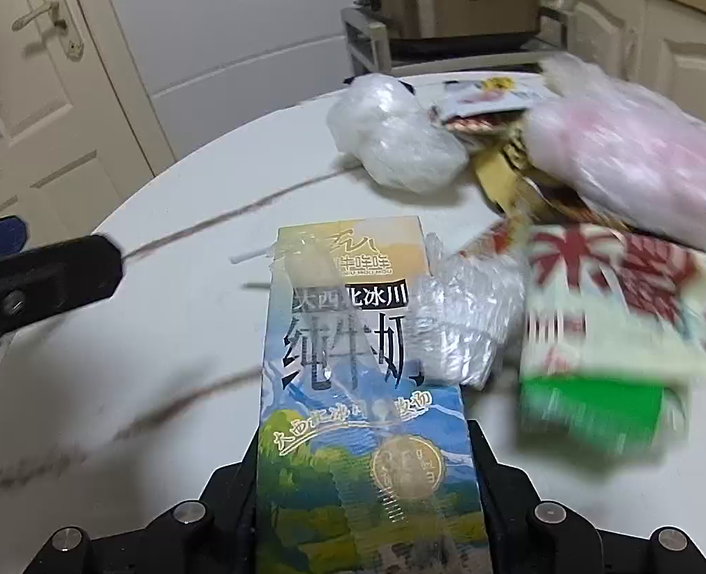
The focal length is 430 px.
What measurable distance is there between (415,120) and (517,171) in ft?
0.181

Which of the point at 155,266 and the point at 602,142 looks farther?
the point at 155,266

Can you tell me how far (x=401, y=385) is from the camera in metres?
0.101

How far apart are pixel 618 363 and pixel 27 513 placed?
221 mm

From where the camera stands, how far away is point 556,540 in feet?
0.199

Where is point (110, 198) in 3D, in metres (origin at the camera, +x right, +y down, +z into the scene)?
(-0.696, -0.265, 1.075)

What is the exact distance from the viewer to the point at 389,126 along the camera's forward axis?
0.656 ft

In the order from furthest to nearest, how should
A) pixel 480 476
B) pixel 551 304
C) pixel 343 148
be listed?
pixel 343 148
pixel 551 304
pixel 480 476

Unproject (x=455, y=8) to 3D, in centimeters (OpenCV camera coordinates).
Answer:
(18.4, -52.4, 66.2)

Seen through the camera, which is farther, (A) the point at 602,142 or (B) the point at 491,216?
(B) the point at 491,216

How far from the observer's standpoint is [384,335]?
4.42 inches

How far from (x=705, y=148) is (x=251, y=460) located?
0.631ft

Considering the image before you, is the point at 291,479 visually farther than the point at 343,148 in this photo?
No

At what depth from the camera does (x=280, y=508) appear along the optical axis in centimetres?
7.9

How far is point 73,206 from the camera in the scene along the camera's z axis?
1.047 m

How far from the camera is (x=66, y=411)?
15.7 centimetres

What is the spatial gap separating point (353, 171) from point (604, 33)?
2.779ft

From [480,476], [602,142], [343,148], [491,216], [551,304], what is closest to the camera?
[480,476]

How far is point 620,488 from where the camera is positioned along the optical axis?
0.101 meters

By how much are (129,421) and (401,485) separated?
122mm

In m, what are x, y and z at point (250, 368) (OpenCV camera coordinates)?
(-0.039, 0.031, 0.158)

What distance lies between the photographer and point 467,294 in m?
0.117

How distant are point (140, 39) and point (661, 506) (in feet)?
3.819
